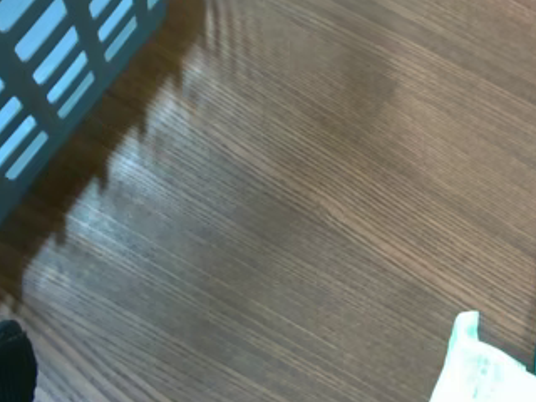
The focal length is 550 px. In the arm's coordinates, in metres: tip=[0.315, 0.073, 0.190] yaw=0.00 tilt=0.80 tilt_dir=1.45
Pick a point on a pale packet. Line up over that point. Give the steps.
Pale packet: at (501, 396)
Where the gripper would land: (269, 348)
Gap right in the picture ≈ 0.126 m
Gap up in the picture ≈ -0.023 m
Picture right, in the arm's axes = (cos(yaw), sin(yaw)) = (cos(0.00), sin(0.00)) = (1.000, 0.000)
Picture up, in the arm's axes = (-sin(yaw), cos(yaw)) = (0.000, 1.000)
Move = gap right × picture right + gap up × picture up = 0.126 × (1.000, 0.000) + (-0.023) × (0.000, 1.000) = (0.126, -0.023) m
New position = tip + move = (0.315, 0.073) + (0.126, -0.023) = (0.441, 0.050) m
Length of the move = √(0.126² + (-0.023)²) = 0.128 m
Lined up already (within 0.02 m)? 0.128 ≥ 0.02, so no
